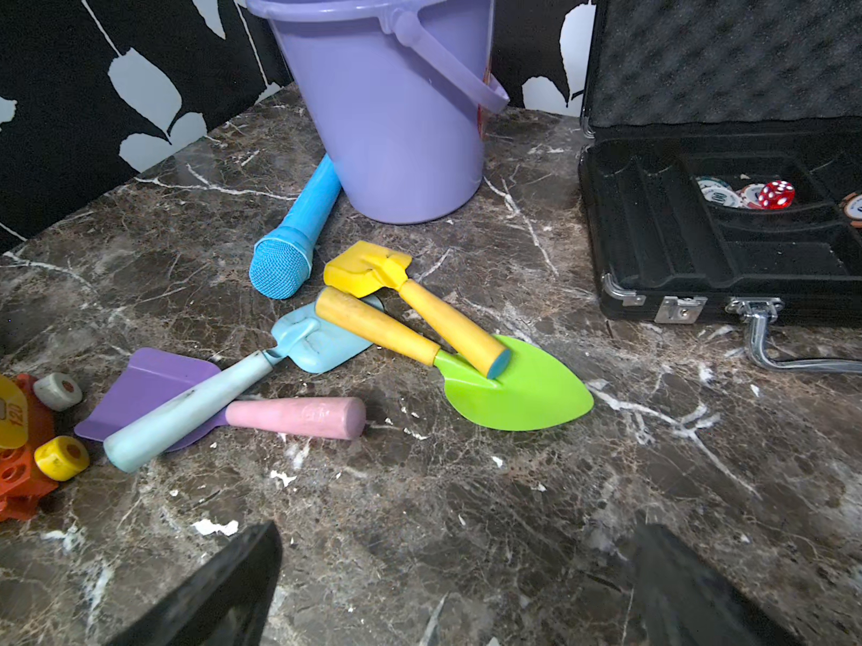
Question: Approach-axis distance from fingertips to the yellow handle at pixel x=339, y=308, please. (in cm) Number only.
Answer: 19.4

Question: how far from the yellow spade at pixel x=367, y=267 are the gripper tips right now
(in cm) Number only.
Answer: 25.1

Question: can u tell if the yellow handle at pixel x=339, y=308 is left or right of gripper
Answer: left

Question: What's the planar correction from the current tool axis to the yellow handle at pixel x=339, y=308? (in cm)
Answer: 8.8 left / 2.1 down

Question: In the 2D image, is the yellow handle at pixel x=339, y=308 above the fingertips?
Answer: yes

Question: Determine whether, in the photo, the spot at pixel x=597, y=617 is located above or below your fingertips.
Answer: below

